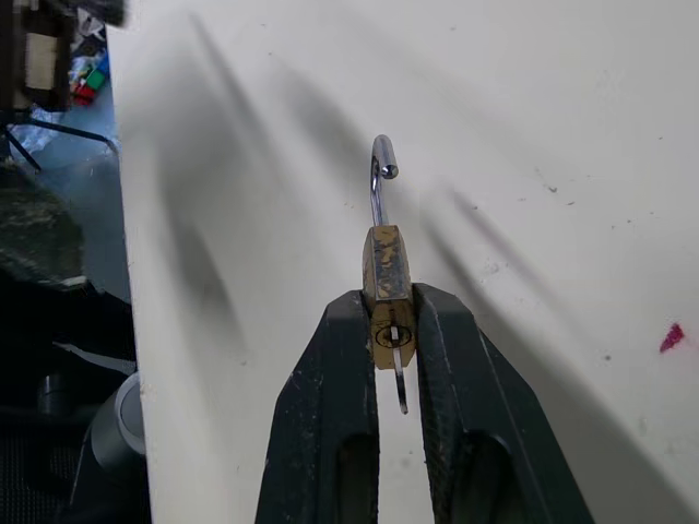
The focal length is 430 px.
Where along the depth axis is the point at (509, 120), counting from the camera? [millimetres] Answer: 128 millimetres.
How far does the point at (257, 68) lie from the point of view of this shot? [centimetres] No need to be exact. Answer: 22 centimetres.
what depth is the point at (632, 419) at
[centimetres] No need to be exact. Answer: 9 centimetres.
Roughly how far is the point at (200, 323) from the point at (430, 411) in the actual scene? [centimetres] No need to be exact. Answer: 11 centimetres.
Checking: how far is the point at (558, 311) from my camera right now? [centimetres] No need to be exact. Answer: 10 centimetres.
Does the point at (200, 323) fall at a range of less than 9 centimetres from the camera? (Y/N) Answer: N.
